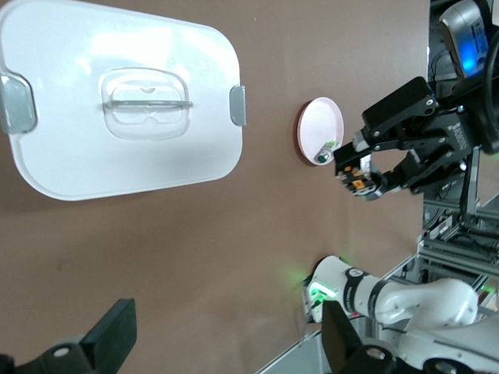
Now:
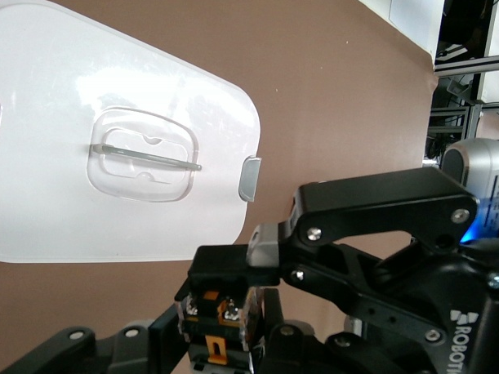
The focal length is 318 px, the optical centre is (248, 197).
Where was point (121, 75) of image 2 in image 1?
[109, 42]
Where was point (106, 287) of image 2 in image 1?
[148, 220]
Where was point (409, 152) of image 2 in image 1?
[410, 49]
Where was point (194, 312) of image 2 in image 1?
moved
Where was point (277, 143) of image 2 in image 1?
[266, 70]
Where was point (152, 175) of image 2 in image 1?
[156, 119]
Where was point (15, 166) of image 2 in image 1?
[56, 130]
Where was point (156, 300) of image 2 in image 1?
[191, 226]
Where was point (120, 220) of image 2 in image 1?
[141, 158]
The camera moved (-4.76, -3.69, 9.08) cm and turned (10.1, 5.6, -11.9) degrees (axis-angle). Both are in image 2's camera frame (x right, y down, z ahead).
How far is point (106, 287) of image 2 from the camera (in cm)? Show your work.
Same point in image 1: (148, 220)
Lens distortion: small
Without the rotation = (148, 220) rotated by (-10.1, -5.6, 11.9) degrees = (101, 253)
Parallax in y = 253 − 287 = -34 px
Pixels from centre = 253 − 197 = 56 px
Depth = (focal length × move down − pixels from centre × move ahead) ÷ parallax = (318 × (-3.69) − 56 × 9.08) ÷ (-34) = (-1173.42 − 508.48) ÷ (-34) = -1681.9 ÷ (-34) = 49.5 cm
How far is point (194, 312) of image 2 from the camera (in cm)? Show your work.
Same point in image 1: it moved, so can't triangulate
Depth by eye ≈ 11.8 cm
